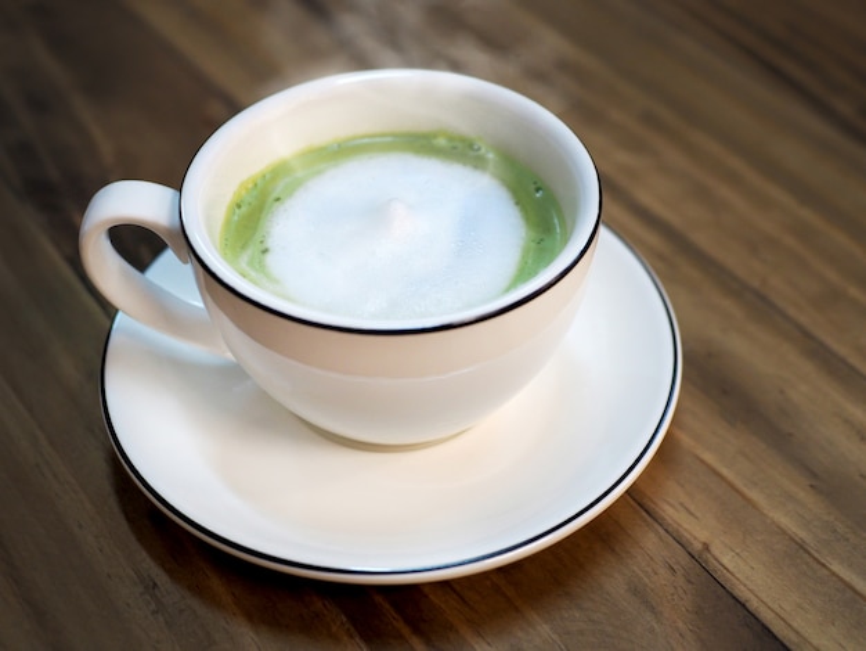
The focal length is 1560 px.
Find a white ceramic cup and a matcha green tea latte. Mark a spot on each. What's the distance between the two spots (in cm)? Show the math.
White ceramic cup: pixel (346, 348), depth ≈ 34.8 cm
Matcha green tea latte: pixel (392, 226), depth ≈ 38.1 cm
Offset across the image ≈ 3.1 cm
Depth offset = 38.1 − 34.8 = 3.3 cm
Total distance = √(offset across the image² + depth offset²) = √(3.1² + 3.3²) = 4.5 cm
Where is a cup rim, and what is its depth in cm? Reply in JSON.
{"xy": [383, 326], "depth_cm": 34.4}
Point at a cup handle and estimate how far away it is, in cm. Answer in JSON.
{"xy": [132, 280], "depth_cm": 39.6}
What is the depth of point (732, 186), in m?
0.486
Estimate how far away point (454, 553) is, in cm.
35.5
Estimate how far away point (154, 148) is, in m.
0.501
